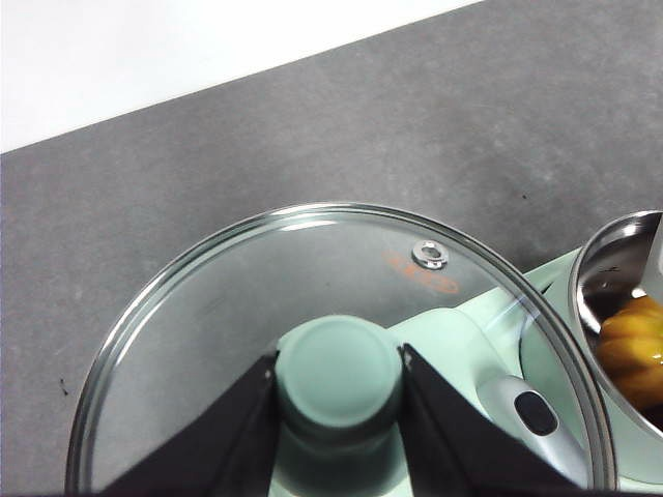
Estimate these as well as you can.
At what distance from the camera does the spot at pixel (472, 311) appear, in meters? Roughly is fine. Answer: 0.17 meters
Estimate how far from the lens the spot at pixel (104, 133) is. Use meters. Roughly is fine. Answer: 0.52 meters
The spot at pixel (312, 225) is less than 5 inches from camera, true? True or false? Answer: false
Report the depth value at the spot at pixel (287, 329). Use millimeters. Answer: 167 millimeters
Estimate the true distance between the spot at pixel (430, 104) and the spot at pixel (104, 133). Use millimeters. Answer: 366 millimeters
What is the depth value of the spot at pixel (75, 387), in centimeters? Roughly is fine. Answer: 38 centimeters
